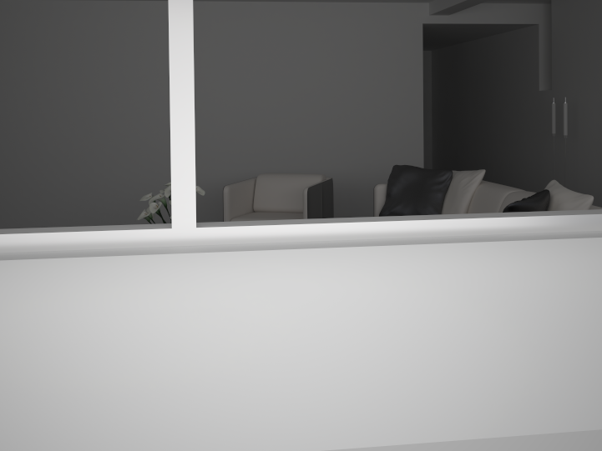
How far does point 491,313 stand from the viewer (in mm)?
2994

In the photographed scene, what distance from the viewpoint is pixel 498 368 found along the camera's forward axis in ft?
9.95

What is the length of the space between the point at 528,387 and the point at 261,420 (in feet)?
3.51

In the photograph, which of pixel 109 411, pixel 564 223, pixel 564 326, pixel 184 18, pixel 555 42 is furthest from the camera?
pixel 555 42

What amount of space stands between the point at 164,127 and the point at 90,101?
835 millimetres

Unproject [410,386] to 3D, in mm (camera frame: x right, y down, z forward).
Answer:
(427, 622, 2992)

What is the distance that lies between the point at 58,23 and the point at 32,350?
573 cm

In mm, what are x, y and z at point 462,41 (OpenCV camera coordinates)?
(2371, -2680, 10493)

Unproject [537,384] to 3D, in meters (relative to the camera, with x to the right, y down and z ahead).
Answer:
(0.95, 0.63, 3.07)

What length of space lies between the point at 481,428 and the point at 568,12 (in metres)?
5.93

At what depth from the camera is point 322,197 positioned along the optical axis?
6.52m

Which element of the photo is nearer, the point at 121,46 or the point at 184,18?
the point at 184,18

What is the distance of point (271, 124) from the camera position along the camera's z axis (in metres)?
8.10

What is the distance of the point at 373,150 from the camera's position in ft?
27.2

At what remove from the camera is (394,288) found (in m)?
2.92

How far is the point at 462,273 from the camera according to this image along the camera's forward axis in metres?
2.95

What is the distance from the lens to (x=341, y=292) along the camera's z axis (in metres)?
2.89

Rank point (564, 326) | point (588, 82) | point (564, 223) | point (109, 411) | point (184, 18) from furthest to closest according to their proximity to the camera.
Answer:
point (588, 82)
point (564, 326)
point (109, 411)
point (564, 223)
point (184, 18)

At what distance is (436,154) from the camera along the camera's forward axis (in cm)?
1232

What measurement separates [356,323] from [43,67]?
234 inches

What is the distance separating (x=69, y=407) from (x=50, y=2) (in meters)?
5.91

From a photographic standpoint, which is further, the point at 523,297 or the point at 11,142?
the point at 11,142

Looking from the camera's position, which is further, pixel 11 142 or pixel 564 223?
pixel 11 142
